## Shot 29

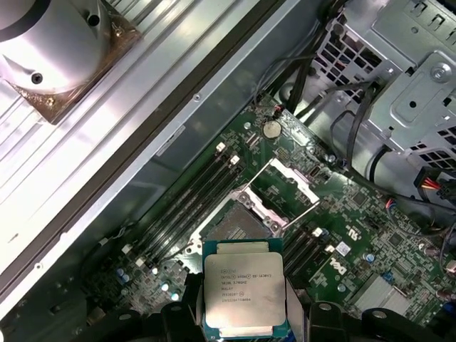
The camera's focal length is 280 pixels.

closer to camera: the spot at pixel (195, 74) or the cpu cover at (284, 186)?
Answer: the spot at pixel (195, 74)
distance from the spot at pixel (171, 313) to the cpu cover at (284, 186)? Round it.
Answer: around 9 inches
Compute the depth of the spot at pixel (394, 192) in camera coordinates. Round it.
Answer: around 12 inches
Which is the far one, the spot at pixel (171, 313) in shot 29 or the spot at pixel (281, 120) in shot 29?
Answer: the spot at pixel (281, 120) in shot 29
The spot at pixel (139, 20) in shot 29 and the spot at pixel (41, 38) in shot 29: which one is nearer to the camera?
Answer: the spot at pixel (41, 38) in shot 29
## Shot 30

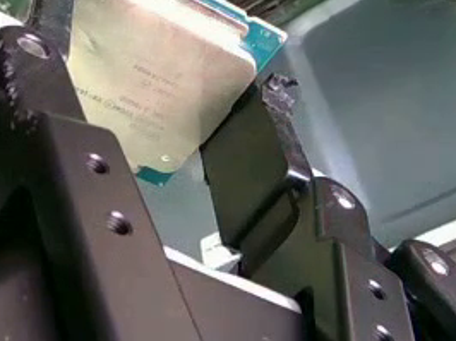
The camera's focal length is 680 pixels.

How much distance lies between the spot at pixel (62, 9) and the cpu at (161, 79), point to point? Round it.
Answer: around 1 inch
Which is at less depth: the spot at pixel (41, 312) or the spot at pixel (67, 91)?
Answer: the spot at pixel (41, 312)
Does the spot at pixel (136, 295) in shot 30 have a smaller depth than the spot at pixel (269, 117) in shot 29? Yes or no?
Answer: yes
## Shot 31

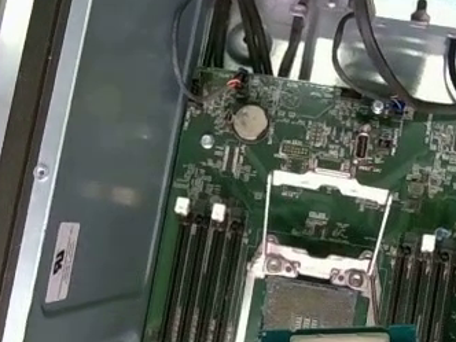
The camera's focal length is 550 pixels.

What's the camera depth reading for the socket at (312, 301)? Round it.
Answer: around 12 inches
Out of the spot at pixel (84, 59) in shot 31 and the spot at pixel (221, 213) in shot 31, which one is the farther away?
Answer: the spot at pixel (221, 213) in shot 31
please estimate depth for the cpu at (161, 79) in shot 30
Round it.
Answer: around 6 inches
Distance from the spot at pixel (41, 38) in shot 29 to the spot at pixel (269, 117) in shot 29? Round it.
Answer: around 10 inches
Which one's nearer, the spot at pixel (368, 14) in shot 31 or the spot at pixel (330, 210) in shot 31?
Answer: the spot at pixel (368, 14) in shot 31
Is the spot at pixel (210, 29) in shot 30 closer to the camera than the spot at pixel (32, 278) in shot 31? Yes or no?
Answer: yes
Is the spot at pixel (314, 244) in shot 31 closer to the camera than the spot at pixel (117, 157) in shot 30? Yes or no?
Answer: no
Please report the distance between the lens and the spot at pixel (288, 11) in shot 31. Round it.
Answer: around 13 inches
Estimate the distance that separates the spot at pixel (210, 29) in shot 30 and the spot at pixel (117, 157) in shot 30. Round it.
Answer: around 2 inches
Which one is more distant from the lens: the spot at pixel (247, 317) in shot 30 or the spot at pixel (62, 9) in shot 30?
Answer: the spot at pixel (62, 9) in shot 30
